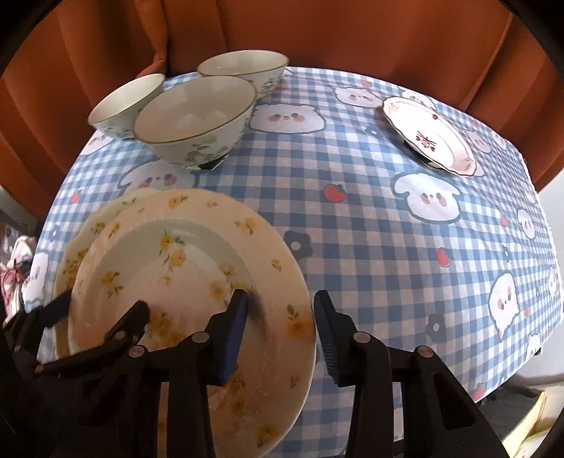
- What's the distance from my viewpoint to the checked tablecloth at (x=370, y=229)? (in millimetres) Leave out the unit.
= 196
- How far is the point at (x=390, y=172) beyond the point at (x=317, y=404) as seen from the camera? (in millimetres) Leave out the unit.
= 96
- What distance separates the red motif at (x=426, y=134) from the camera? (in millimetres) Leave out the unit.
= 267
- Using depth, how far is the point at (x=403, y=258) from the point at (x=264, y=295)? (in millimetres) Leave out the unit.
= 146
- what depth is the point at (x=403, y=258) at
(in millimetres) Leave out the unit.
= 185
- What is the true 3D distance from the checked tablecloth at (x=370, y=229) to the red motif at (x=426, y=134)? (in millimetres) Leave out the unit.
= 238
